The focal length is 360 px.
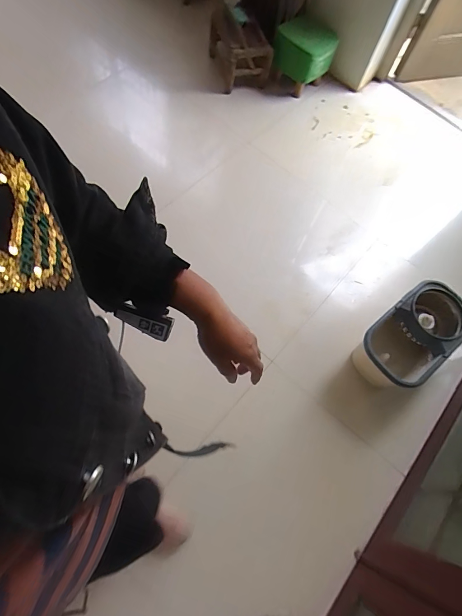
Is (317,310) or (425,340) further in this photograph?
(317,310)

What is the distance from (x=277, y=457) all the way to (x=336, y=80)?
7.288ft

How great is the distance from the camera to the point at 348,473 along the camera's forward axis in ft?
4.201

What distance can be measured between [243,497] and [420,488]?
2.010ft

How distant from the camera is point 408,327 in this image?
4.505ft

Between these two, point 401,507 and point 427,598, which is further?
point 401,507

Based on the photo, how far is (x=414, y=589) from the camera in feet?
2.870

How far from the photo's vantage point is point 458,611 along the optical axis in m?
0.726

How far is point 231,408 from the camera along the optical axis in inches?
56.52

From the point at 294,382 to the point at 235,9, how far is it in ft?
6.061

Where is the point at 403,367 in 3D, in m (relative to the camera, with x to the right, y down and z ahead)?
(0.677, 0.235, 1.401)

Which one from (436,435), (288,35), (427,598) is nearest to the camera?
(427,598)

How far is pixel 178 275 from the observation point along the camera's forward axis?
40.3 cm

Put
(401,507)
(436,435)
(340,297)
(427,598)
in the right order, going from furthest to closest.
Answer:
(340,297) > (436,435) > (401,507) > (427,598)

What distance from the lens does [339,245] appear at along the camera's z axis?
170.1 centimetres

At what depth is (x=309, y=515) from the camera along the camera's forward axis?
1244 millimetres

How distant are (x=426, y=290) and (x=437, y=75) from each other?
1.679m

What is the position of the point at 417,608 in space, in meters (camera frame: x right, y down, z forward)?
(0.436, 0.702, 0.830)

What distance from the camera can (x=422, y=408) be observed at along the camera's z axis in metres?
1.581

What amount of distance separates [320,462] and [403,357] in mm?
515

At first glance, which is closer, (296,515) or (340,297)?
(296,515)

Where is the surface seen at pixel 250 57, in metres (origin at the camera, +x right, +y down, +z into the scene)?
(0.098, -1.244, 1.793)

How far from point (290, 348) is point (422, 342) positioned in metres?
0.498
